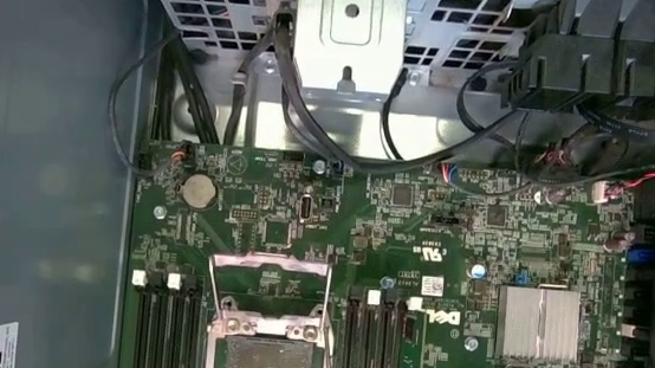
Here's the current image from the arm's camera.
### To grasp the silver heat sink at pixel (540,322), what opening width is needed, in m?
Approx. 0.047 metres.

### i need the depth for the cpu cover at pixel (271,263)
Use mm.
Approx. 284 millimetres.

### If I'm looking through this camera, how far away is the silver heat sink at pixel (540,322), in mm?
Approx. 273 millimetres.

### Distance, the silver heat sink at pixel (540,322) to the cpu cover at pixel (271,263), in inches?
Approx. 6.4 inches.

